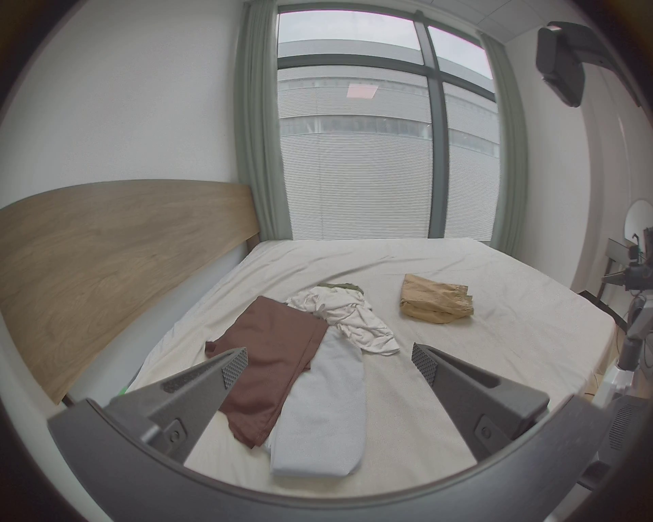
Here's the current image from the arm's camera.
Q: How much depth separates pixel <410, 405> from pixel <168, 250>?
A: Approximately 0.23 m.
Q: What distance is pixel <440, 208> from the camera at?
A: Approximately 1.36 m.
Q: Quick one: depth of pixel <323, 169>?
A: Approximately 1.34 m.
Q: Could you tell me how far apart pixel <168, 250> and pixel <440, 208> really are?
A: Approximately 1.85 m.
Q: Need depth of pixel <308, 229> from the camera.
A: Approximately 1.50 m.
